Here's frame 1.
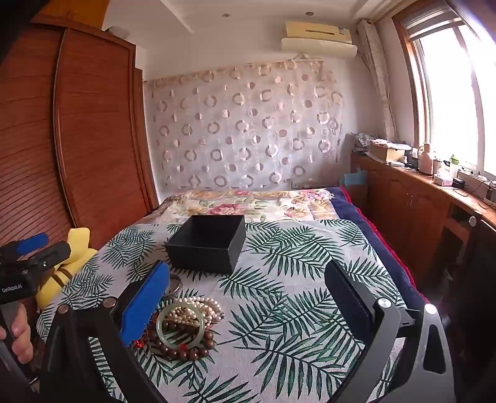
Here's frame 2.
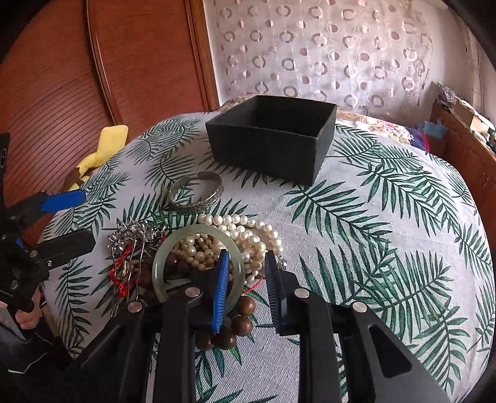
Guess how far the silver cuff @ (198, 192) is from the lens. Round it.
Looks like 21 centimeters.
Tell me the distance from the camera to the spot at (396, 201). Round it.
Maybe 16 centimeters.
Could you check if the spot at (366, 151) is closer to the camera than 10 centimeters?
no
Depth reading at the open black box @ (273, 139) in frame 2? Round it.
Its depth is about 17 centimeters.
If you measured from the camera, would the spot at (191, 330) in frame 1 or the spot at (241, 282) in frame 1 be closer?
The spot at (191, 330) in frame 1 sits closer.
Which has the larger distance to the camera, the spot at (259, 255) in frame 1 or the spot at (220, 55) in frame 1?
The farther one is the spot at (220, 55) in frame 1.
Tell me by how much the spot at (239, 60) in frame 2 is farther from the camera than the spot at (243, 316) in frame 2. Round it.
Roughly 156 centimeters.
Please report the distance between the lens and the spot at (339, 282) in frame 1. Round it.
Around 8 centimeters.
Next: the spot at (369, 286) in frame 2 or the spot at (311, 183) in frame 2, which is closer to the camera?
That would be the spot at (369, 286) in frame 2.
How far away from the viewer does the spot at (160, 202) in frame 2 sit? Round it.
I'd estimate 20 centimeters.
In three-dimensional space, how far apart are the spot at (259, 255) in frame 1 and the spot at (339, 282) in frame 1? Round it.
The distance is about 29 centimeters.
